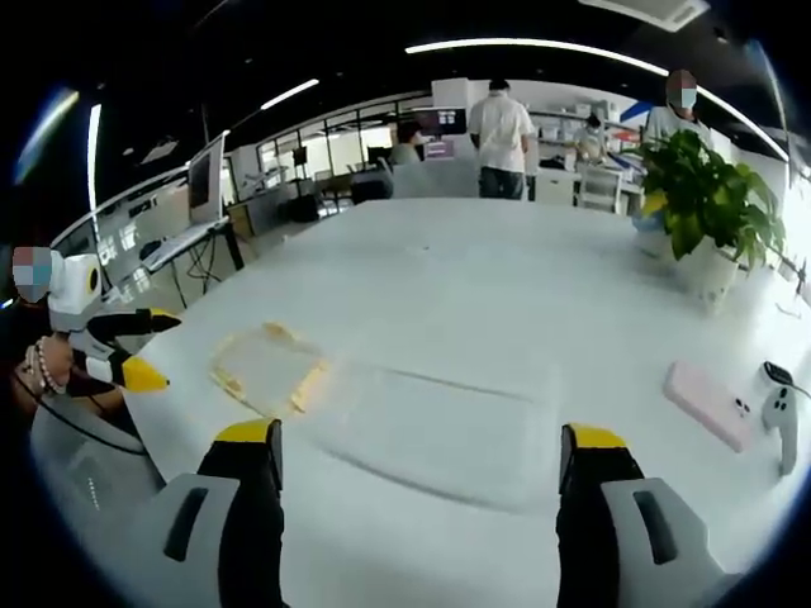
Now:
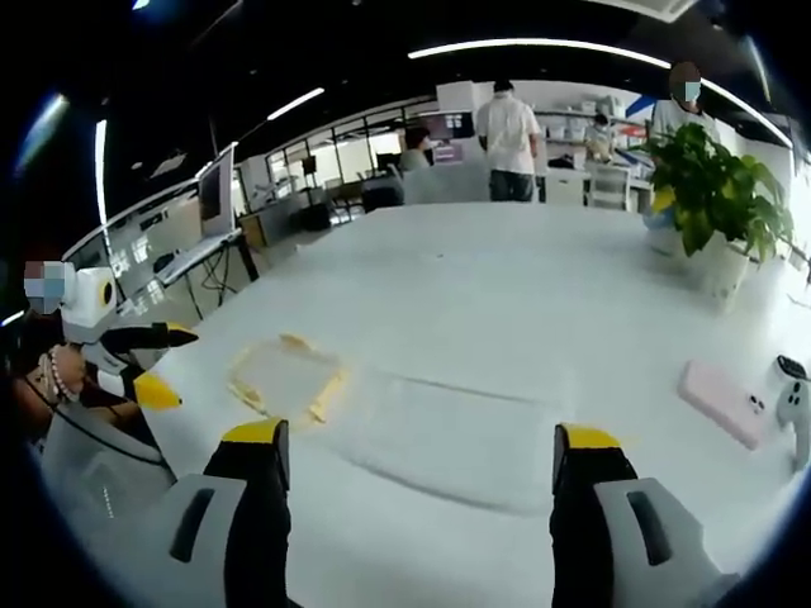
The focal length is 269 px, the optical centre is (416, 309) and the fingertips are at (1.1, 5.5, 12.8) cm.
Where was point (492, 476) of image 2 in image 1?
[477, 471]
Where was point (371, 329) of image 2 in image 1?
[356, 321]
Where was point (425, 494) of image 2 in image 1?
[409, 488]
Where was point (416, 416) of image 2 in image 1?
[399, 408]
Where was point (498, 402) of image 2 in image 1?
[483, 396]
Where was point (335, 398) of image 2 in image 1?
[316, 388]
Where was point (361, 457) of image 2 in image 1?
[343, 450]
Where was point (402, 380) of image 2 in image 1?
[386, 372]
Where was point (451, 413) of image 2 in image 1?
[436, 406]
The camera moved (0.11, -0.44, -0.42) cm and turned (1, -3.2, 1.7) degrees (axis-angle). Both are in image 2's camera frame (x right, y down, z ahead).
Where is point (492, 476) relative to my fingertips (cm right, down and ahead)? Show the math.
In image 1: (477, 471)
Lens distortion: too large to triangulate
Depth by eye ≈ 17.3 cm
Right of the camera ≈ 5.9 cm
Down from the camera ≈ 13.0 cm
From the fingertips = (right, down, depth) − fingertips = (5.9, 13.0, 17.3) − (1.1, 5.5, 12.8) = (4.8, 7.5, 4.5) cm
Would closing now pinch that exact spot? no
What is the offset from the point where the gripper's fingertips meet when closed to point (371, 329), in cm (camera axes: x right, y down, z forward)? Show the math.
In image 1: (356, 321)
Lens distortion: small
Without the rotation = (356, 321) rotated by (-1, 3.2, -1.7) degrees = (372, 327)
Shift in y = 327 − 329 = -2 px, too small to triangulate
Depth by eye ≈ 36.6 cm
Right of the camera = (x − centre x) × depth ÷ focal length = (371 − 416) × 36.6 ÷ 269 = -6.1 cm
Down from the camera = (y − centre y) × depth ÷ focal length = (329 − 309) × 36.6 ÷ 269 = 2.7 cm
From the fingertips = (right, down, depth) − fingertips = (-6.1, 2.7, 36.6) − (1.1, 5.5, 12.8) = (-7.2, -2.8, 23.8) cm
Would closing now pinch that exact spot? no
